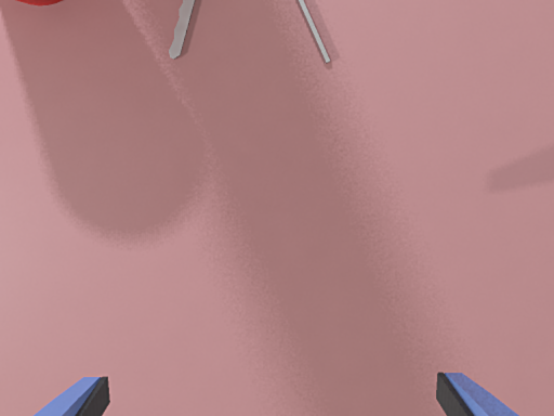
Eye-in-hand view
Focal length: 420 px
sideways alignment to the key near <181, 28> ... left by 47 mm
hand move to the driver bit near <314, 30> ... right by 21 mm, up by 133 mm and forward by 102 mm
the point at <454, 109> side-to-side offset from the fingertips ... right by 99 mm
